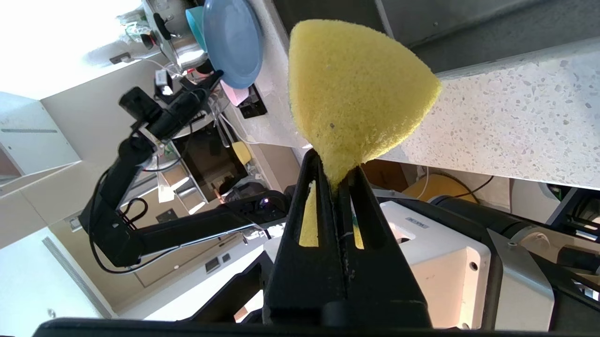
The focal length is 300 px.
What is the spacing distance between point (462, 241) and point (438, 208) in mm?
108

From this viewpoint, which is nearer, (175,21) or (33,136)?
(175,21)

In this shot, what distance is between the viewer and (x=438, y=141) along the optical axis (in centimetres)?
32.9

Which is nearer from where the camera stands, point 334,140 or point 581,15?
point 334,140

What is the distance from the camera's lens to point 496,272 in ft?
1.122

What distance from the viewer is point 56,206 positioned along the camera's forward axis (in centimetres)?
152.7

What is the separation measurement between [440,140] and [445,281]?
18.3 centimetres

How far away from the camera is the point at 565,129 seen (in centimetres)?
21.7

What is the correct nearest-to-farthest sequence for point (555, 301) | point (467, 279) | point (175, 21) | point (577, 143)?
point (577, 143) < point (555, 301) < point (467, 279) < point (175, 21)

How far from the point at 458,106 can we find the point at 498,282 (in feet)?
0.687

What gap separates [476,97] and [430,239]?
21.0 cm

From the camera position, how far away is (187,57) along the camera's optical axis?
962 millimetres

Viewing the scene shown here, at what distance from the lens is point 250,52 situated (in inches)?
25.91

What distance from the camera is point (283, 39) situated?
0.544 m

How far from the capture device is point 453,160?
1.062ft

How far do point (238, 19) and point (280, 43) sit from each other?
16.4cm

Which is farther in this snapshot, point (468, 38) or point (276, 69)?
point (276, 69)

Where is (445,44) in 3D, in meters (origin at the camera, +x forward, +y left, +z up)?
(0.496, -0.238, 0.206)

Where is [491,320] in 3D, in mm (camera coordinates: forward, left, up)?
(358, -229, -184)

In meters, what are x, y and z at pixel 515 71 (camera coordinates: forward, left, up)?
(0.228, -0.164, 0.074)

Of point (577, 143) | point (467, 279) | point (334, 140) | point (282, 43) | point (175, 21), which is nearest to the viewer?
point (334, 140)

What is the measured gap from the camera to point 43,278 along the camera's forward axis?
98.04 inches

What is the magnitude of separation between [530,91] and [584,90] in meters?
0.032
